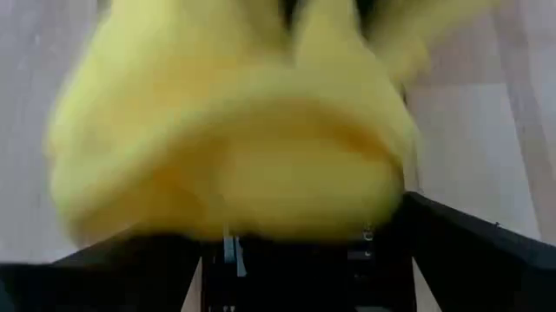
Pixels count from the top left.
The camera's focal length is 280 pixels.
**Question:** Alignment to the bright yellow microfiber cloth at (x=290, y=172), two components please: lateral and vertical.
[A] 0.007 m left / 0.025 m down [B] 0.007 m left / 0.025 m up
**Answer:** B

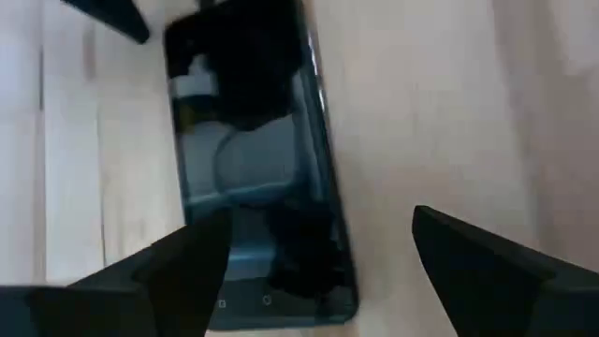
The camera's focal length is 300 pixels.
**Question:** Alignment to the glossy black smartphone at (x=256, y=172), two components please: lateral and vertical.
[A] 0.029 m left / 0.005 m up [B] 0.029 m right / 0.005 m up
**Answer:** A

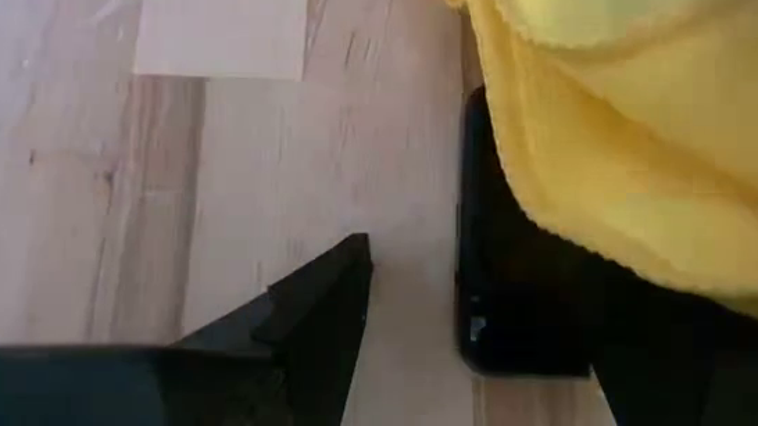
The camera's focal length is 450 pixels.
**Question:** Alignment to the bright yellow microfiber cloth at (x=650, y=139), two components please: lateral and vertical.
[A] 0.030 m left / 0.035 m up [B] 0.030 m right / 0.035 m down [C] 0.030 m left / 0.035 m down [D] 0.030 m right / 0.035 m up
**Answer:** D

